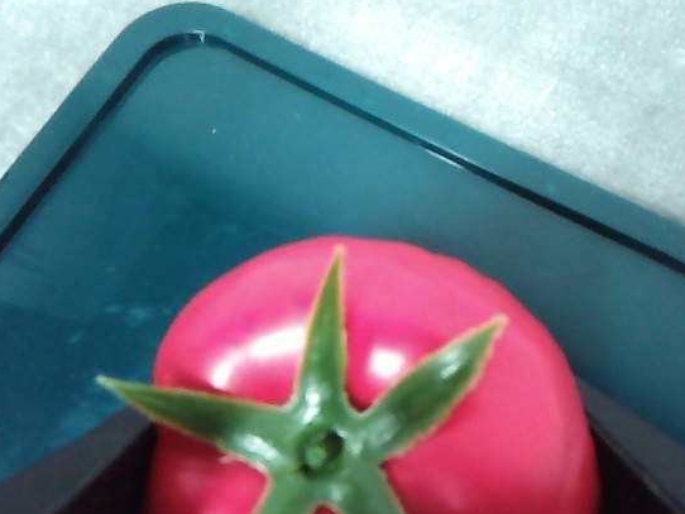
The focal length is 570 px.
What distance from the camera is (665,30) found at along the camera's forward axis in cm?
16.7

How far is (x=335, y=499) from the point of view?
0.074 m

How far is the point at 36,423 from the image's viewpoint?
150mm

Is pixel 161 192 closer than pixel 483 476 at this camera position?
No

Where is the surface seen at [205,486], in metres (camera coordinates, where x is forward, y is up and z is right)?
(0.081, -0.032, -0.019)

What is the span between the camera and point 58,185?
0.170 meters

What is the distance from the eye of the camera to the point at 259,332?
8.3cm

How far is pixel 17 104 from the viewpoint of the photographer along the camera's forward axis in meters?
0.184

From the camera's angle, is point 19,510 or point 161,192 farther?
point 161,192

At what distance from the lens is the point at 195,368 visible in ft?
0.278

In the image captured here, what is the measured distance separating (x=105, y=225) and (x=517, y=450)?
0.131 metres

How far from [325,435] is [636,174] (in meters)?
0.123

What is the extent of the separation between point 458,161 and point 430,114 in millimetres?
16

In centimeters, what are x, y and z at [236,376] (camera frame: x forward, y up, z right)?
(8.2, -1.7, -1.5)

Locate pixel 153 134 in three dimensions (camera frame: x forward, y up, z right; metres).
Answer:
(0.172, 0.037, -0.056)

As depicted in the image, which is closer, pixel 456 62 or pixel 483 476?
pixel 483 476

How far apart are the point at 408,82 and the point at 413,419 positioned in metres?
0.121

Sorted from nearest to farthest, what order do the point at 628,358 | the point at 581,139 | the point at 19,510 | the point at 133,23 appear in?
1. the point at 19,510
2. the point at 628,358
3. the point at 581,139
4. the point at 133,23

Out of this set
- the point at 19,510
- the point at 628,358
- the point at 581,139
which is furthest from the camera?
the point at 581,139

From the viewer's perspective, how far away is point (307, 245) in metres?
0.093

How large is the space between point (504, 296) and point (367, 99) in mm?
92

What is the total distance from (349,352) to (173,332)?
30 millimetres

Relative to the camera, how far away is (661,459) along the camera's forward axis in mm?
80
